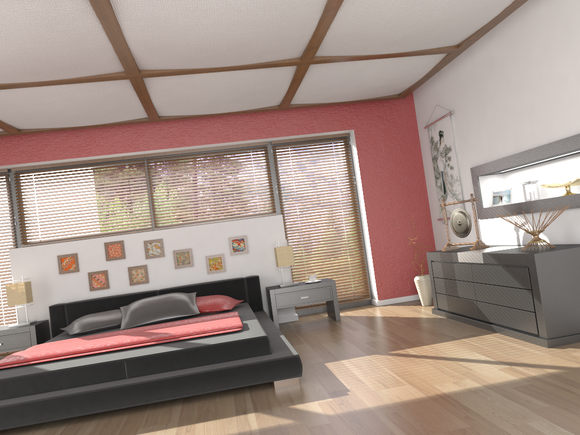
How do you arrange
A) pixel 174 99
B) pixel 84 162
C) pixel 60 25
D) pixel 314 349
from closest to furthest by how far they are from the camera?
pixel 60 25, pixel 314 349, pixel 174 99, pixel 84 162

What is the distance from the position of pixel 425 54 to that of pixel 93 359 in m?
3.60

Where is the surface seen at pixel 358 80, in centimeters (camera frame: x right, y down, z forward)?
(66, -131, 480)

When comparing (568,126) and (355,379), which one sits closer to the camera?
(355,379)

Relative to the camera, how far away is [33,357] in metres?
3.42

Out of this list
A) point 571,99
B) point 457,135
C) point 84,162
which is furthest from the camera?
point 84,162

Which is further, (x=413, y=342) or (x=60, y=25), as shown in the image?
(x=413, y=342)

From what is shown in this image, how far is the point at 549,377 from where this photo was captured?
2.68 metres

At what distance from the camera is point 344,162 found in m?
6.11

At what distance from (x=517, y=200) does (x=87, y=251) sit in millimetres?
4371

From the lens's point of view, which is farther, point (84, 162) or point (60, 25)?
point (84, 162)

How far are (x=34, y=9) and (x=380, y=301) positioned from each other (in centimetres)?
449

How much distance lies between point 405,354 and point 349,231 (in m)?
2.66

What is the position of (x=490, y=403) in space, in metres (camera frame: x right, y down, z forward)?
(0.97, 0.90, 2.42)

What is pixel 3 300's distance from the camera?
5456 mm

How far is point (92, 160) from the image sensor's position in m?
5.65

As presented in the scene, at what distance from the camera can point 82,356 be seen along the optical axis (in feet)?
11.3

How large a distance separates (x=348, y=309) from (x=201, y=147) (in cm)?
256

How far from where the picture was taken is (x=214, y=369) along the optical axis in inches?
121

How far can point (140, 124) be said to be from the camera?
221 inches

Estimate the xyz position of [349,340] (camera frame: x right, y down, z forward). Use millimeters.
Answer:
(502, 1039, 4256)

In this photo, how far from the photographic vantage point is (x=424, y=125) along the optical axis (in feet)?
19.4

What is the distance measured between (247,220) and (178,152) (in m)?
1.14
